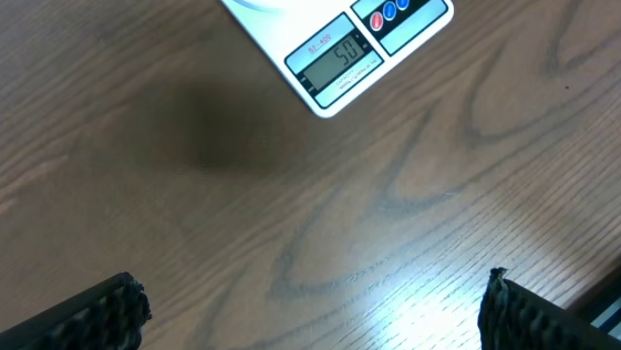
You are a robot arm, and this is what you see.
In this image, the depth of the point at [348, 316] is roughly 30.1 centimeters.
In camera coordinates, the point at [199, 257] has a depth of 31.4 centimeters.
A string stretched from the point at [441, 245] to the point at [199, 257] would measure 20.7 centimeters.
